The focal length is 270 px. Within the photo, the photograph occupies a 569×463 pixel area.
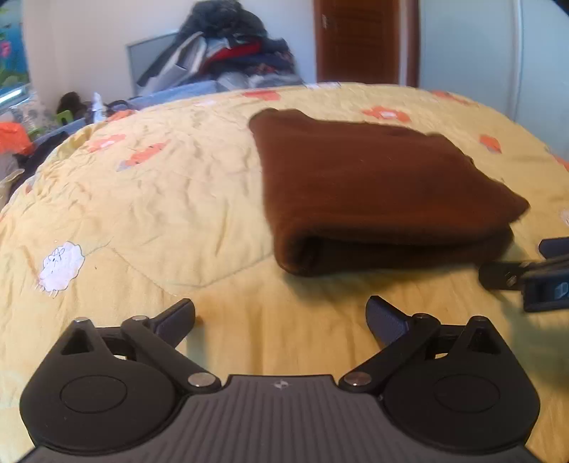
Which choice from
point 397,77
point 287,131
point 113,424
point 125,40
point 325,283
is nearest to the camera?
point 113,424

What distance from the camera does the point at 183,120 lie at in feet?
1.620

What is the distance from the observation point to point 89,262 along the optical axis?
0.199 m

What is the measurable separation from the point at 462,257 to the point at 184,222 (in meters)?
0.235

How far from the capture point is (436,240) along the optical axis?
0.517 feet

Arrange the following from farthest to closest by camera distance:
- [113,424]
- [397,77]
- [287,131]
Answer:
[397,77]
[287,131]
[113,424]

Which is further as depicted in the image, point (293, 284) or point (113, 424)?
point (293, 284)

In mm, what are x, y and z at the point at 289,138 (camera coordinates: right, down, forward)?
(8, -107, 269)

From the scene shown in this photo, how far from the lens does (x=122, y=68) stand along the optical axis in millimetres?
1876

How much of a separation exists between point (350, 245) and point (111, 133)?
2.077ft

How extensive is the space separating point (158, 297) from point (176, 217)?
94 mm

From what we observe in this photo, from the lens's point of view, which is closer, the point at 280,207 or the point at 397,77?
the point at 280,207

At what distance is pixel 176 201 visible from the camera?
0.262 metres

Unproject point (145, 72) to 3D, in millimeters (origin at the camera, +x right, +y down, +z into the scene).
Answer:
(-1183, -1450, 1775)

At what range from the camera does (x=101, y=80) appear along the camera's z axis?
188.7cm

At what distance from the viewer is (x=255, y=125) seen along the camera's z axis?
1.125ft

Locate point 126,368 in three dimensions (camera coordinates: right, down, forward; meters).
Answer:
(-0.043, 0.035, 0.058)

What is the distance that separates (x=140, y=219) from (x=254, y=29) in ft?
6.631

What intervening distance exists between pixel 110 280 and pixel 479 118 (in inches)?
30.07

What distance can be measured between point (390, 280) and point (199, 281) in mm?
131

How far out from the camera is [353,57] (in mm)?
2117

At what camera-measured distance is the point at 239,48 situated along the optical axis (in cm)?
160.3
